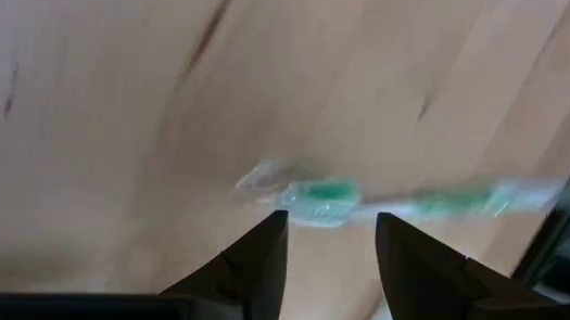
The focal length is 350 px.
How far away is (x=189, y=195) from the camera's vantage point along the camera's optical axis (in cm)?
11.7

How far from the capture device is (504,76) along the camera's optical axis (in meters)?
0.158

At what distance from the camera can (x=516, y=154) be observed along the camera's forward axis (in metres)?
0.182

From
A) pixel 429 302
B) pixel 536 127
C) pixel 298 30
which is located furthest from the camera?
pixel 536 127

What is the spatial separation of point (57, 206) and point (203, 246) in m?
0.047

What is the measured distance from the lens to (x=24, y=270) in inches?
4.14

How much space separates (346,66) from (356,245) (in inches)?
3.14

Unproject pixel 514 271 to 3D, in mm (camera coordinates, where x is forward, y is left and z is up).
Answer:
(229, -155, -76)

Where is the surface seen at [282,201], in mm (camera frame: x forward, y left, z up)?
(133, 1, -16)

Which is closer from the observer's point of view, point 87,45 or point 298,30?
point 87,45

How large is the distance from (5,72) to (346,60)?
0.097 m

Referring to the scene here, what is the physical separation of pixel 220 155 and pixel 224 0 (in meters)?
0.047

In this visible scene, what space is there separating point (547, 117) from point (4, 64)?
230mm

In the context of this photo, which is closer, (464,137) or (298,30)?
(298,30)

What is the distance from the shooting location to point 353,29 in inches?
4.72

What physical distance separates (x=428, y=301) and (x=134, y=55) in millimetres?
94

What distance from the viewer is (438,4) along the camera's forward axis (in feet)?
0.426

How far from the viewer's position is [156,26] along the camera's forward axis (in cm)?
9.7

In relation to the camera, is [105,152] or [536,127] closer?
[105,152]

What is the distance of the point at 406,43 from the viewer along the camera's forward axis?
5.12 inches

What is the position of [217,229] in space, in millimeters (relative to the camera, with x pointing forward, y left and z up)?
(126, 24, -25)

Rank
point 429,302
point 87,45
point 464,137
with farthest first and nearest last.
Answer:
point 464,137 → point 87,45 → point 429,302

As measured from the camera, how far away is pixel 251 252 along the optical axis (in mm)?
75
